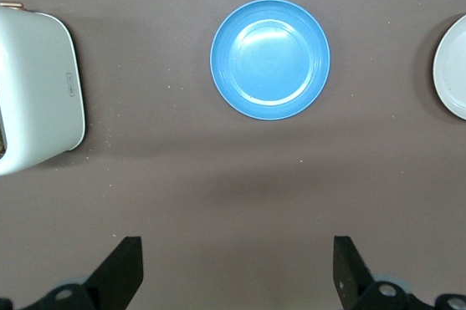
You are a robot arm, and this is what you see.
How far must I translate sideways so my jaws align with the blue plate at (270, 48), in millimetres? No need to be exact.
Looks like 28 millimetres right.
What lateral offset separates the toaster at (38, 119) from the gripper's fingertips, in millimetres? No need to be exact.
Just about 292 millimetres left.
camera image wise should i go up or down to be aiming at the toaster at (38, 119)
Looks like up.
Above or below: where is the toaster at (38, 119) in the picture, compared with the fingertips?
In the picture, the toaster at (38, 119) is above the fingertips.
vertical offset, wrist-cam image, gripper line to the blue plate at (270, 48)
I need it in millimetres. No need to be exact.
Looks like 151 millimetres up.
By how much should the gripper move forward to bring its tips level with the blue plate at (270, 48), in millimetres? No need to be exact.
I'd say 402 millimetres.
